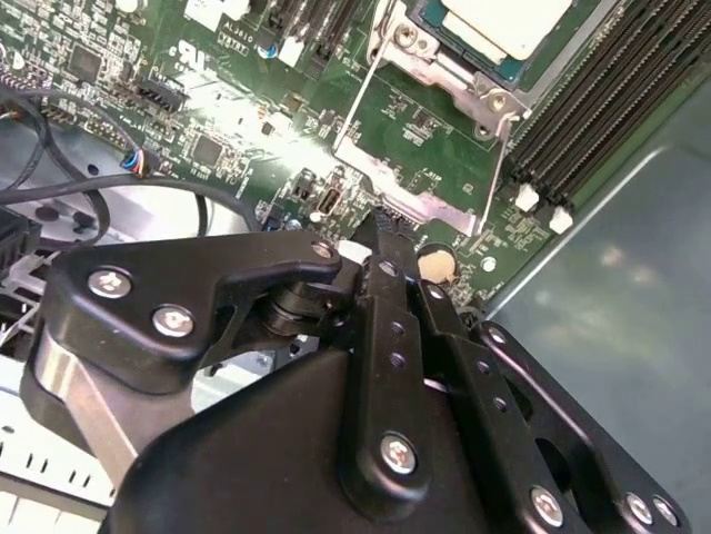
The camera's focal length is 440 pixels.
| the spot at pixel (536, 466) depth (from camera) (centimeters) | 7.2 |
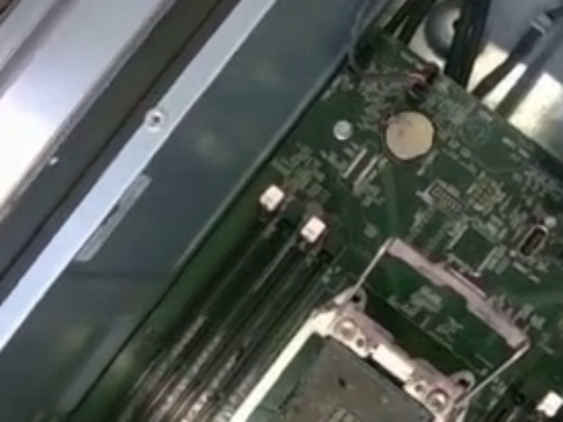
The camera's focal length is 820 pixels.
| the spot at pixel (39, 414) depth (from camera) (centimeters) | 33.1 |
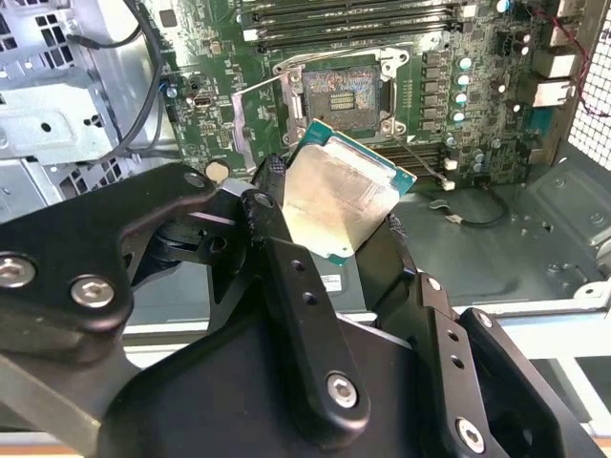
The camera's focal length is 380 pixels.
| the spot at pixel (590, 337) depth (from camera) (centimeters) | 23.3 |
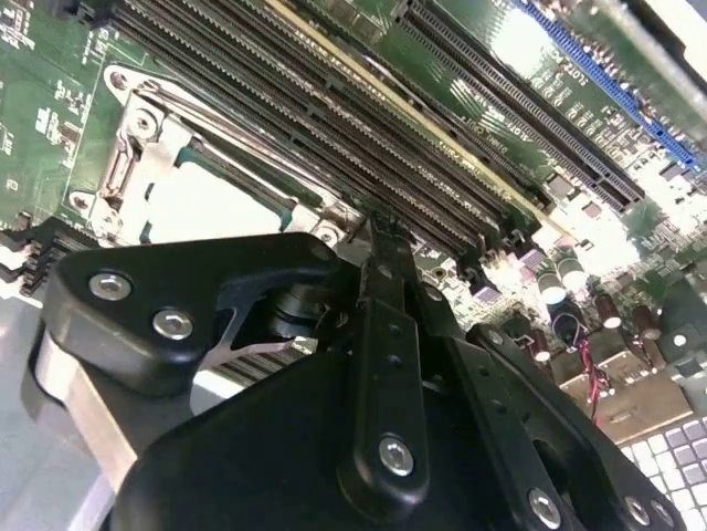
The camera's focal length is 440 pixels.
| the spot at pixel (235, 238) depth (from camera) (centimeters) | 10.0 |
